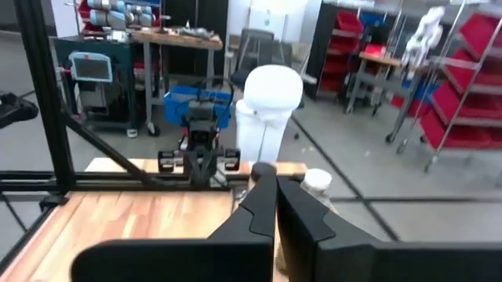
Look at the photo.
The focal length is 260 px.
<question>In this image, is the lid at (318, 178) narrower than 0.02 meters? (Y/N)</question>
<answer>N.</answer>
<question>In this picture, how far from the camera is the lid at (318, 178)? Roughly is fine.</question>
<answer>The depth is 17 inches.</answer>
